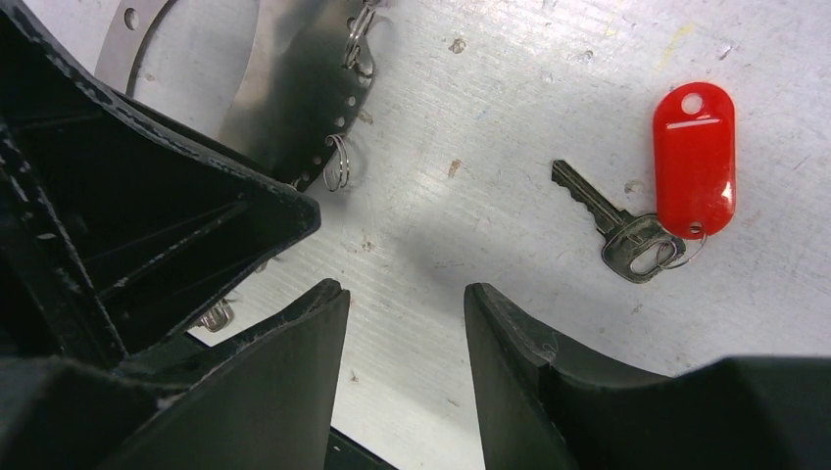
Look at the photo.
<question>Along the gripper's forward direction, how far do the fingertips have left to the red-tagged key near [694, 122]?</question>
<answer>1.1 inches.</answer>
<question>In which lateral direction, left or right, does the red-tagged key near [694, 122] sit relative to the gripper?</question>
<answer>Right.</answer>
